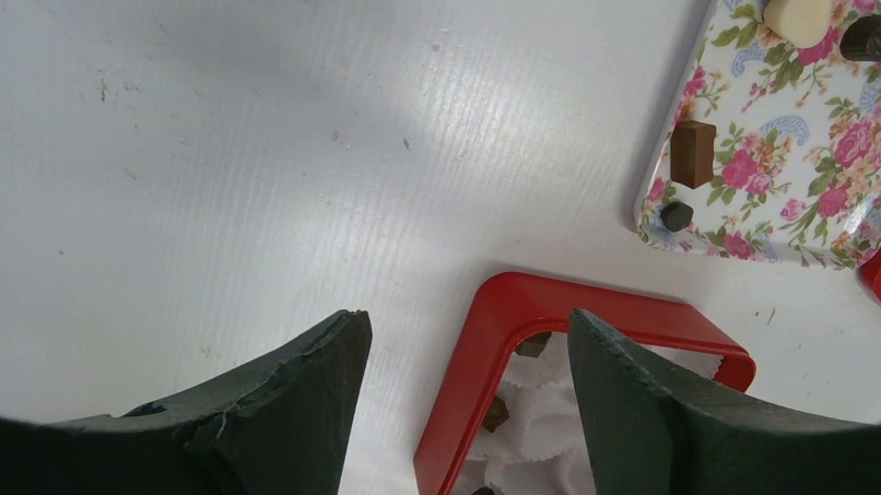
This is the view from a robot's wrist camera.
Q: Which way, right or left, should you tell someone standing behind the camera and facing the same way to turn so the floral tray seen at <809, 193> is straight ahead?
A: right
Q: To push the brown block seen at <693, 133> toward the gripper, which side of it should your hand go on, right or left, as seen from the camera?
A: right
Q: Relative to the gripper, which way, right or left in the camera view, is the brown block seen at <693, 133>'s sideways misalignment?
A: right
